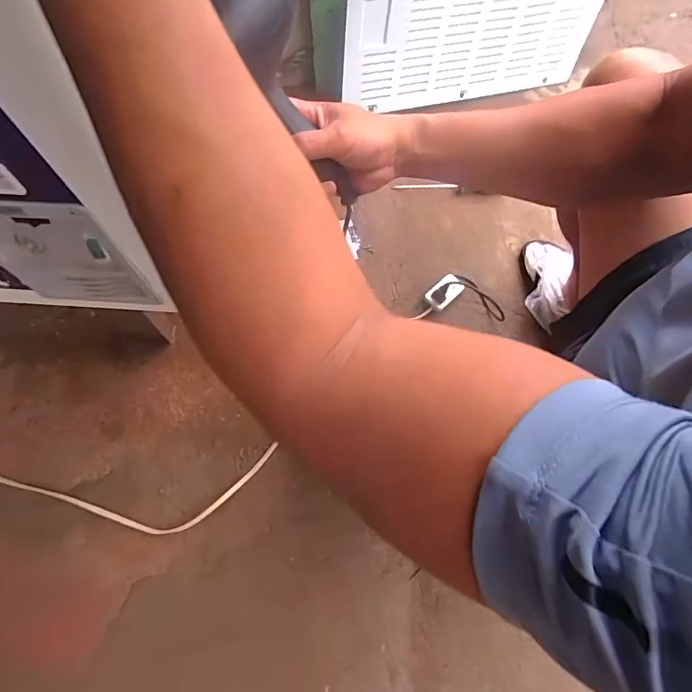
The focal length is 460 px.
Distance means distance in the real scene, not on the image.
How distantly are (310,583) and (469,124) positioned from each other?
2.152ft

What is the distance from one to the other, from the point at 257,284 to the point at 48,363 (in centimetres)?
84.1

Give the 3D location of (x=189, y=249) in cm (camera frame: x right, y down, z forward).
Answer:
(-6.4, -4.0, 18.7)

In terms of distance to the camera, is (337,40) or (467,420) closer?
(467,420)

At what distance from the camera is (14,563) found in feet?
2.52

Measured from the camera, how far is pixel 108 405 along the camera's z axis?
0.82 metres

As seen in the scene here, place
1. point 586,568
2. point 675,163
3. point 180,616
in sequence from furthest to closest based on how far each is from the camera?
point 180,616
point 675,163
point 586,568

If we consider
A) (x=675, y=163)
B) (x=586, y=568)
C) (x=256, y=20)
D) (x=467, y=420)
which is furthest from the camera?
(x=675, y=163)

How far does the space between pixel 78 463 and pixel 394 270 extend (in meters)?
0.68

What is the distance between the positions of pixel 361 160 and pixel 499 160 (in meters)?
0.13

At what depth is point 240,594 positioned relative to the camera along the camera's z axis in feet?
2.31

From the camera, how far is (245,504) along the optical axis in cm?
75.4

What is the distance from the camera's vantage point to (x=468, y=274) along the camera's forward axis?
965 mm

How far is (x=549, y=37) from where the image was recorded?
1.05 meters

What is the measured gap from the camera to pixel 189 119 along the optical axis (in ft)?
0.58

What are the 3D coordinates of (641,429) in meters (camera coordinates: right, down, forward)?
(0.093, 0.026, 0.146)

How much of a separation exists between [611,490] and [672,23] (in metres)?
1.70

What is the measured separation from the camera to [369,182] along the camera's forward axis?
0.46 meters

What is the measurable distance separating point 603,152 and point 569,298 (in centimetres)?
43.1

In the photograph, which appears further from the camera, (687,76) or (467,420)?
(687,76)

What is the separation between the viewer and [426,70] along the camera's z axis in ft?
3.36

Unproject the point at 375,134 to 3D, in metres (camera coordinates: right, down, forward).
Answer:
(0.027, -0.193, 0.412)
